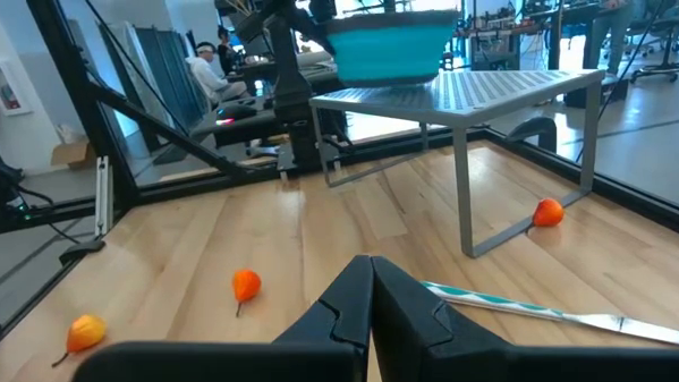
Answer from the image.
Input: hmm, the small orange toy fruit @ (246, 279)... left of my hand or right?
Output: Left.
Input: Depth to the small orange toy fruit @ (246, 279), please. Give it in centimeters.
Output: Approx. 38.4 centimeters.
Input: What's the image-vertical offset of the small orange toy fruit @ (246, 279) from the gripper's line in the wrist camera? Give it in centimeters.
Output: Down by 15.1 centimeters.
